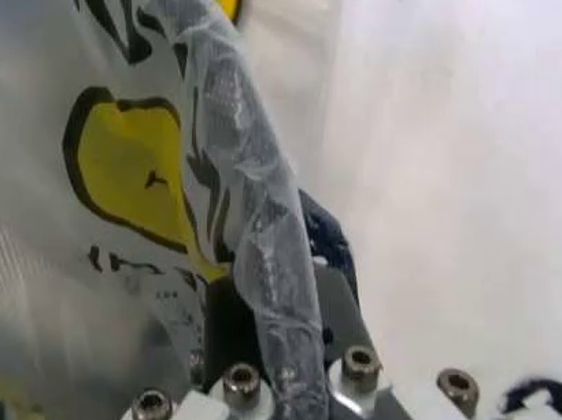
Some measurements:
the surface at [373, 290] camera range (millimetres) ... 434
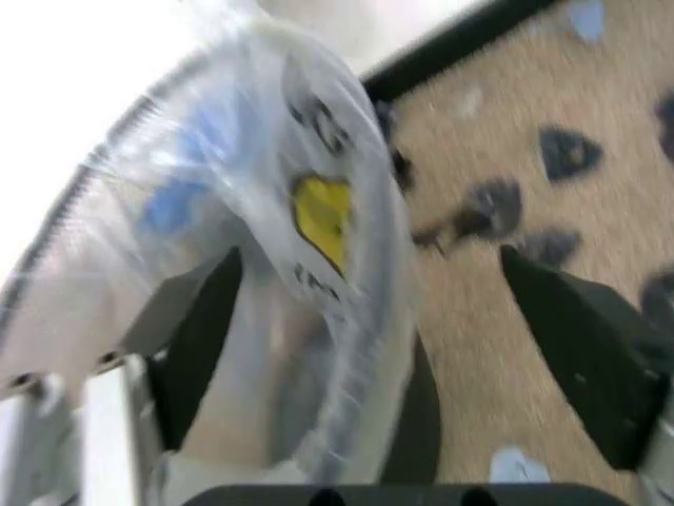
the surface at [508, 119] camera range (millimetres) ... 405
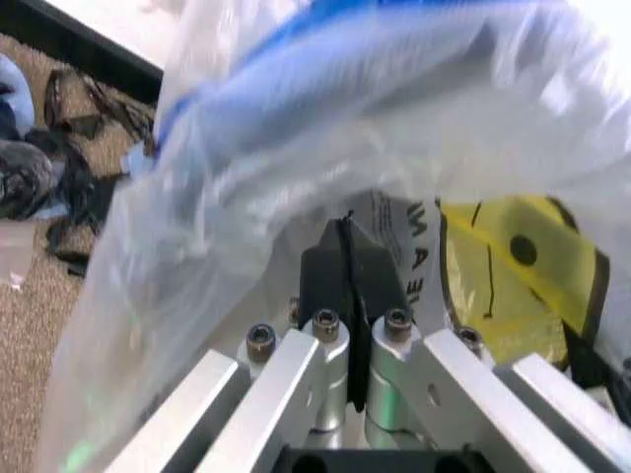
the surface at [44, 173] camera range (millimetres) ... 303
